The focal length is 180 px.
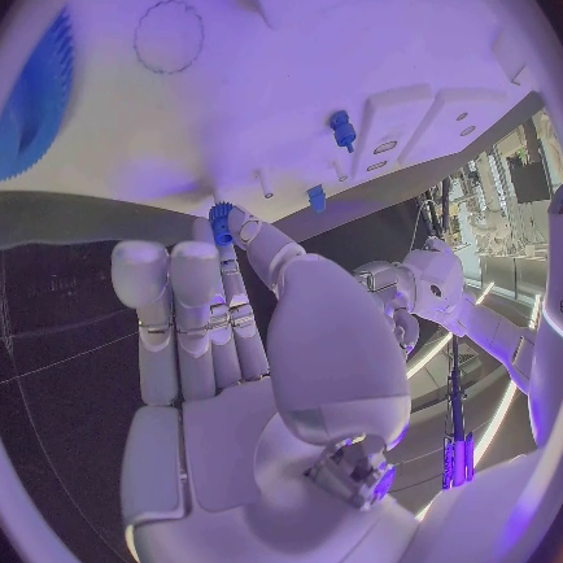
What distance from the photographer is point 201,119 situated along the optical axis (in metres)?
0.07

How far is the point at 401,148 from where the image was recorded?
0.14 m

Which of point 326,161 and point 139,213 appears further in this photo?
point 326,161

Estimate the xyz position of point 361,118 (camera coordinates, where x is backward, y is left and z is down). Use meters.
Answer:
(-0.098, -0.059, -0.093)

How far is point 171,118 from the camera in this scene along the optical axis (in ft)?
0.19

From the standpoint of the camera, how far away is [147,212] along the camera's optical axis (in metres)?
0.12

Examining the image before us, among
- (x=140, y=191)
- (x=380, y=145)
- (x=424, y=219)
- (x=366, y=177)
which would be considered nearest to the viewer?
(x=140, y=191)

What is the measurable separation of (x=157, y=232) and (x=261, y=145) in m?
0.14

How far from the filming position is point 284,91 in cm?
6.7

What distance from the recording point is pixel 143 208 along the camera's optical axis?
108mm

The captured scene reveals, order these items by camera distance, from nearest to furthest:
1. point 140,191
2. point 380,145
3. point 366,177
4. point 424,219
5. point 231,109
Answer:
point 231,109 → point 140,191 → point 380,145 → point 366,177 → point 424,219

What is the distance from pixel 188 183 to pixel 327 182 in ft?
0.52

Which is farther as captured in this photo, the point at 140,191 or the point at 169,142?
the point at 140,191

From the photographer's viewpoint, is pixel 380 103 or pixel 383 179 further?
pixel 383 179

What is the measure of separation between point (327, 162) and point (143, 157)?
5.99 inches

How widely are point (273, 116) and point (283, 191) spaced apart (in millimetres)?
106

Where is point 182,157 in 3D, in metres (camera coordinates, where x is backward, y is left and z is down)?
(-0.083, 0.058, -0.059)

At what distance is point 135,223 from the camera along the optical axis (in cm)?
12.1

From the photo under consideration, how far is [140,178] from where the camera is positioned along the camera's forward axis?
0.08 m

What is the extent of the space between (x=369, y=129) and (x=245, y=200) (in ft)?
0.42

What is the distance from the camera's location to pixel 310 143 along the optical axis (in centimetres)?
11.6

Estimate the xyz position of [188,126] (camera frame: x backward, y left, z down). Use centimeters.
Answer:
(-6.6, 4.5, -6.2)

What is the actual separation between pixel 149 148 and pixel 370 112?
134mm
